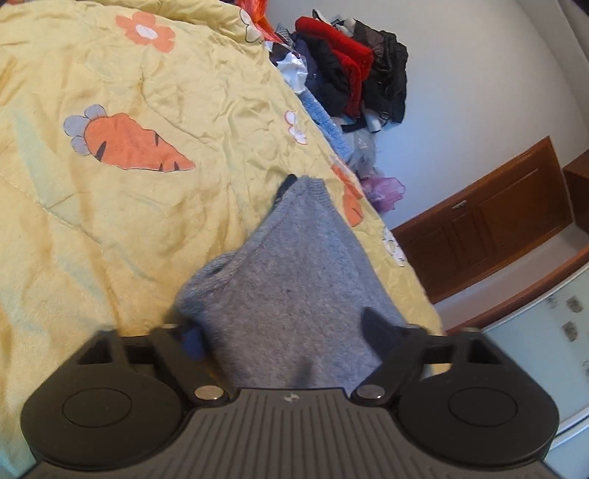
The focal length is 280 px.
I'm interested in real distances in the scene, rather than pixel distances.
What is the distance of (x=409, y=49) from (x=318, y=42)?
0.951 m

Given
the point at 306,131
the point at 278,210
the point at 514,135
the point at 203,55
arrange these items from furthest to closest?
the point at 514,135, the point at 306,131, the point at 203,55, the point at 278,210

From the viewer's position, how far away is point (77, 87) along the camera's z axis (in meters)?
0.119

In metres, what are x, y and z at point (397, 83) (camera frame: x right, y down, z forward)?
(0.706, -1.068, 1.495)

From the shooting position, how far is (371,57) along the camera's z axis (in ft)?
3.983

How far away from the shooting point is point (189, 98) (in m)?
0.219

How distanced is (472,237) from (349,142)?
4.692ft

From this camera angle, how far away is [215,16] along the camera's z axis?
12.62 inches

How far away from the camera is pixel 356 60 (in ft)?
4.001

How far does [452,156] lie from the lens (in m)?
1.856

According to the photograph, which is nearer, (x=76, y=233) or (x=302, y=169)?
(x=76, y=233)

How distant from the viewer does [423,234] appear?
2.171m

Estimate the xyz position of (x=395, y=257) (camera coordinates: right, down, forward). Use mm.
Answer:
(222, 25, 553)

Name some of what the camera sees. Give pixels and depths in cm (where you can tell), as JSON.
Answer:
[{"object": "folded grey knit garment", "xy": [295, 265]}, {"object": "brown wooden door", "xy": [486, 221], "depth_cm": 194.3}, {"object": "yellow carrot-print quilt", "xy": [110, 221], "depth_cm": 11.6}, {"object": "purple bag", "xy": [387, 188], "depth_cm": 186.3}]

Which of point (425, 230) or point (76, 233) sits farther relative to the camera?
point (425, 230)

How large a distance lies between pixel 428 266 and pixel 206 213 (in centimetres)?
247.6

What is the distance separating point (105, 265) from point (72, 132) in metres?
0.084

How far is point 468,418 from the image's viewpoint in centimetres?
4.3
